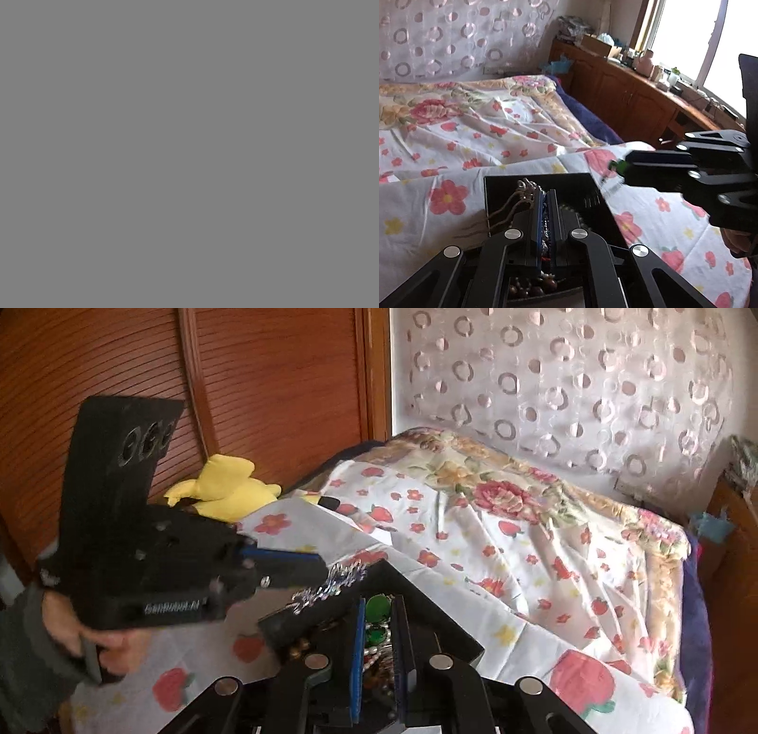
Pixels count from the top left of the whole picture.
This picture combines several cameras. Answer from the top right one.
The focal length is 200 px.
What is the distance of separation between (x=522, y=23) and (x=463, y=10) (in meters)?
0.607

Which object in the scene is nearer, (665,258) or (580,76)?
(665,258)

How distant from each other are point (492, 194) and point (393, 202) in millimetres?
142

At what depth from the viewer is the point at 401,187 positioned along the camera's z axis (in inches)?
7.40

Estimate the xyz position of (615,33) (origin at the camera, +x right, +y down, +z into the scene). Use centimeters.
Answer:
(53.9, -128.1, 178.2)

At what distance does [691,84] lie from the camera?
56.44 inches

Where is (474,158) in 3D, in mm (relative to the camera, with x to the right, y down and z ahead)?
(-311, 17, 595)

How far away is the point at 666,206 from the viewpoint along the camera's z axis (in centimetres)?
31.8

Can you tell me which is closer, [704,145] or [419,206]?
[704,145]

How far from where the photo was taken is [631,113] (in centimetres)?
146.0

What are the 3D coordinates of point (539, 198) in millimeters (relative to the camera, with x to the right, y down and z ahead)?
(-17, 26, 112)

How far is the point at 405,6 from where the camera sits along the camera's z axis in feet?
2.610

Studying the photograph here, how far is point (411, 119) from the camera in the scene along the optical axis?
0.638m

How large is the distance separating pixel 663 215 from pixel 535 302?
0.816ft

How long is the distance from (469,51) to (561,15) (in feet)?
3.539

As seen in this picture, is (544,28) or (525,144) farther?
(544,28)

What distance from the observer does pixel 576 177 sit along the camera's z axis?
0.233m

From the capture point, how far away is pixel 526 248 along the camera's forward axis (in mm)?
74

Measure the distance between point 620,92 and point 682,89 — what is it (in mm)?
571

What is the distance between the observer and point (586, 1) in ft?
5.821

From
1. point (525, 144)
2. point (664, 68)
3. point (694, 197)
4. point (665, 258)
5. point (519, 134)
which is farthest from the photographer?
point (664, 68)

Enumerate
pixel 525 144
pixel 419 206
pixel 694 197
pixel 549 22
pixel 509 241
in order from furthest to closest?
1. pixel 549 22
2. pixel 525 144
3. pixel 419 206
4. pixel 694 197
5. pixel 509 241

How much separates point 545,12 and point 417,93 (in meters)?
1.532
